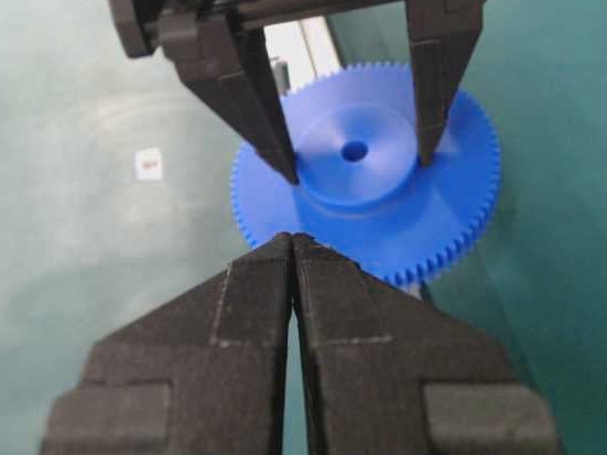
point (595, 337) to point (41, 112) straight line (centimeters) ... 41
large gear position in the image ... (381, 223)
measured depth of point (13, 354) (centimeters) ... 39
